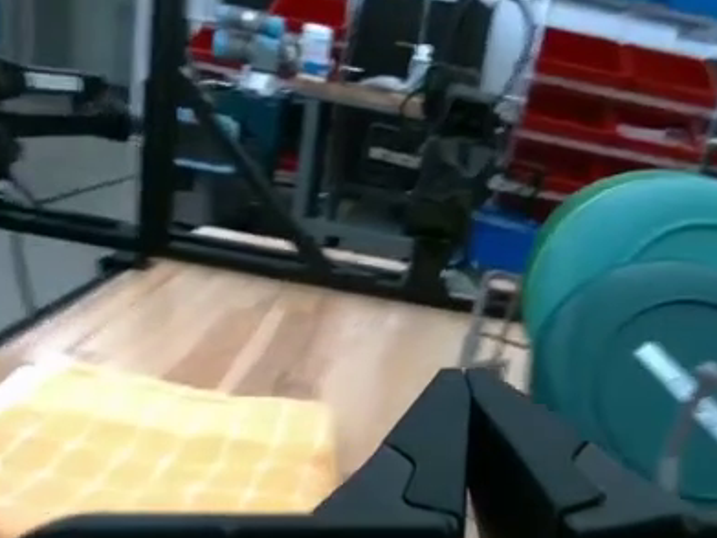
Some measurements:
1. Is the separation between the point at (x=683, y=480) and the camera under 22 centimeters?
no
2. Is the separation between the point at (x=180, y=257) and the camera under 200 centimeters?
yes
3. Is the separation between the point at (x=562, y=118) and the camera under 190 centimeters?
no
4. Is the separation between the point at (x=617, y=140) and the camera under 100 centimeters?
no
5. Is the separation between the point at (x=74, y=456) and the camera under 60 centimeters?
yes
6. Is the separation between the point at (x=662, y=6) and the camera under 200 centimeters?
no
